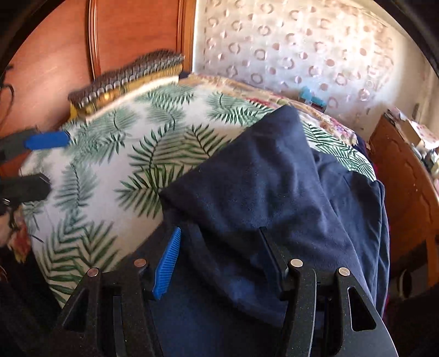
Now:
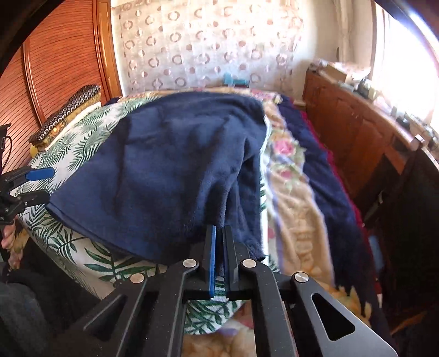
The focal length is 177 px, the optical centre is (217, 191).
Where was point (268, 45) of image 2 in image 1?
[355, 75]
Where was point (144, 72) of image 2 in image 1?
[222, 54]
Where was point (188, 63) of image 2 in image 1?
[271, 62]
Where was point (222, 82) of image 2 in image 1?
[299, 94]
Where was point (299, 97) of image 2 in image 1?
[367, 138]
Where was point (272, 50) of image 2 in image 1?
[357, 82]
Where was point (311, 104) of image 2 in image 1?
[375, 151]
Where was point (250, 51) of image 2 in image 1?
[336, 73]
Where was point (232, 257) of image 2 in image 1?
on the gripper
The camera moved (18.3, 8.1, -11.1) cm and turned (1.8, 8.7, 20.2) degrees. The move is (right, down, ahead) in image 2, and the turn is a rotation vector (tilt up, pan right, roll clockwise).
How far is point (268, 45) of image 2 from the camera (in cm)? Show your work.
Match in image 1: (355, 75)
Lens distortion: too large to triangulate
Depth ~ 136.8 cm
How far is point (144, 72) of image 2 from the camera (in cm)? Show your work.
Match in image 1: (222, 54)
Lens distortion: too large to triangulate
Depth ~ 172.1 cm
